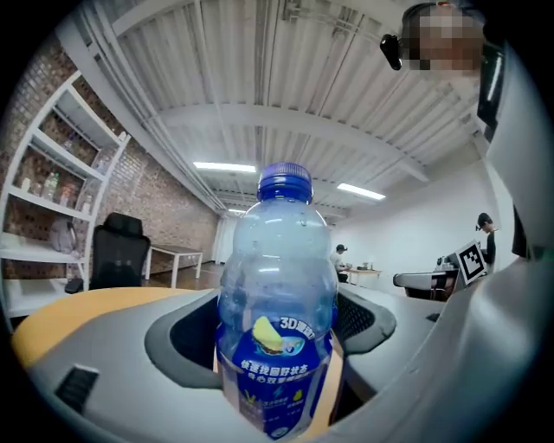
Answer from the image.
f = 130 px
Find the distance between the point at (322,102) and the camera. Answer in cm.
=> 130 centimeters.
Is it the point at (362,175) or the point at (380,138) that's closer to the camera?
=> The point at (380,138).
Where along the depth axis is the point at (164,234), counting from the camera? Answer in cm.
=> 248 centimeters.
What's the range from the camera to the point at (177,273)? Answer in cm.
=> 274 centimeters.
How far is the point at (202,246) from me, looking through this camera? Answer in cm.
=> 462 centimeters.
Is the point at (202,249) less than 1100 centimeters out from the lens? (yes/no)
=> Yes.
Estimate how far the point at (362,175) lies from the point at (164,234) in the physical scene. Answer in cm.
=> 479 centimeters.
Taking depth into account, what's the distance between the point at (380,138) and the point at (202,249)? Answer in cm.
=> 598 centimeters.
